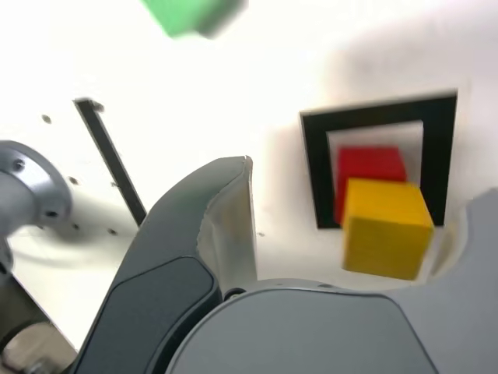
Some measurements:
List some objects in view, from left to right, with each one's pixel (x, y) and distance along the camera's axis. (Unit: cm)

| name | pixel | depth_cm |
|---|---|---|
| red cube | [377, 163] | 19.7 |
| yellow cube | [388, 226] | 15.6 |

